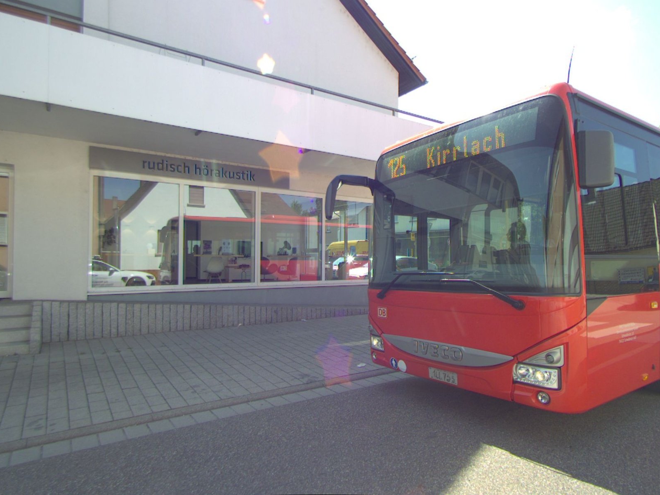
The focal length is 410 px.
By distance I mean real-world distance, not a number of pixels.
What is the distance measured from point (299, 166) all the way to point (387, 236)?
541 cm

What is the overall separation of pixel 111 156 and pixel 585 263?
8.18 meters

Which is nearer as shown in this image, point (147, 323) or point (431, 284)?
point (431, 284)

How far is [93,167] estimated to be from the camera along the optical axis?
25.8 feet

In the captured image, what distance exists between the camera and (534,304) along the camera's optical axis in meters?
3.31

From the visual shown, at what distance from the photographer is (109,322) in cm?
711

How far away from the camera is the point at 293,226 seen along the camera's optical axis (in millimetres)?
15707

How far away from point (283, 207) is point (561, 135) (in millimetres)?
12644

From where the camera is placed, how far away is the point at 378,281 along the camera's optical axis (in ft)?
16.6

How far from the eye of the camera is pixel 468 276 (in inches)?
155

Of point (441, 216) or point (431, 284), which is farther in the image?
point (441, 216)

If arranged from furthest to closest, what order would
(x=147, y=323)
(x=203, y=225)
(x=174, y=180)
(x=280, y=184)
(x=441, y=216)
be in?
(x=203, y=225) > (x=280, y=184) > (x=174, y=180) > (x=147, y=323) > (x=441, y=216)

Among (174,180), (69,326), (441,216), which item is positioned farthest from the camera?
(174,180)

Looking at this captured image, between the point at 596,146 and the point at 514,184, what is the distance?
0.66 metres

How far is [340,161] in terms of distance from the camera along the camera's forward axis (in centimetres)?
932

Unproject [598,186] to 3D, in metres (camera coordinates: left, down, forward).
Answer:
(-2.22, -0.48, 3.40)

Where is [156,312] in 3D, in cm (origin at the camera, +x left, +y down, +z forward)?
(326, 117, 755)

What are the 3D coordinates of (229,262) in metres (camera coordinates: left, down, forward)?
(3.50, 0.52, 14.11)

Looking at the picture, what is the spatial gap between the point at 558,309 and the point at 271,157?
23.1 ft

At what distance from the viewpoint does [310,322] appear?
8902 millimetres

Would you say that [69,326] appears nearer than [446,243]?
No

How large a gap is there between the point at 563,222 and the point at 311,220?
1344cm

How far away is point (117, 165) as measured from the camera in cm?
811
